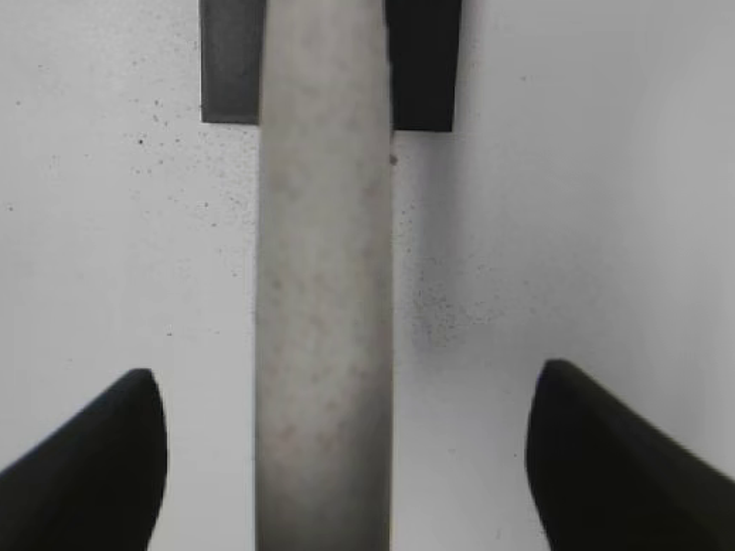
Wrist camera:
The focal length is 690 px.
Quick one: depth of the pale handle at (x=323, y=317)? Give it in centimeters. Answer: 8.4 centimeters
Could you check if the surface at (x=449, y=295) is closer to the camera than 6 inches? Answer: no
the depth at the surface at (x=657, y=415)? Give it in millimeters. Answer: 256 millimeters
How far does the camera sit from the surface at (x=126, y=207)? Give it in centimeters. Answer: 22.5 centimeters
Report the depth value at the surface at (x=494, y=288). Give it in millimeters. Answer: 239 millimeters
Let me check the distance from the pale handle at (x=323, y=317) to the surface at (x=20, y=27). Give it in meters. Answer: 0.178 meters
